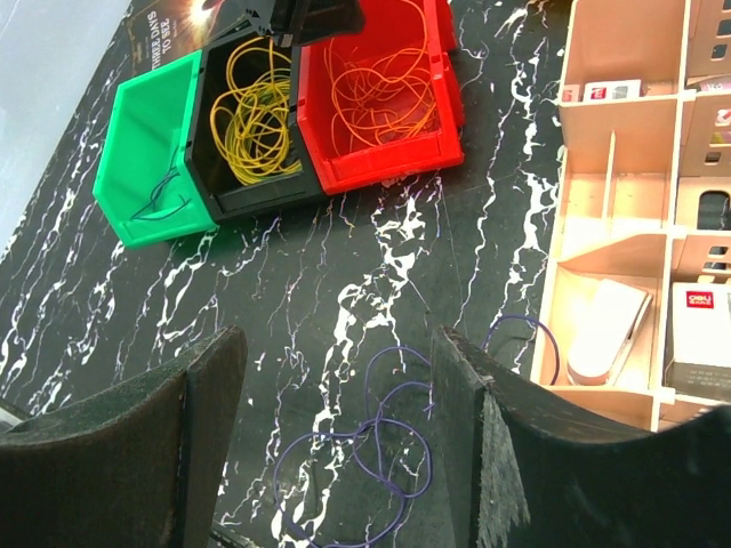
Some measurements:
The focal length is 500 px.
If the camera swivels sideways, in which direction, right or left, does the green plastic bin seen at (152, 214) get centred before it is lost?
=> left
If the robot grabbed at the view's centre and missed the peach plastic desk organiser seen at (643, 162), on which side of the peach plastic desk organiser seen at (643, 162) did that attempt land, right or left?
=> left
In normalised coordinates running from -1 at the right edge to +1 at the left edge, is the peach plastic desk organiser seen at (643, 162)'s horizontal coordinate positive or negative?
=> negative
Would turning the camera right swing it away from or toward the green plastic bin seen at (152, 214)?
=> away from
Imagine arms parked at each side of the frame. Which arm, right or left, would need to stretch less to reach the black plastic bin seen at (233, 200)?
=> left
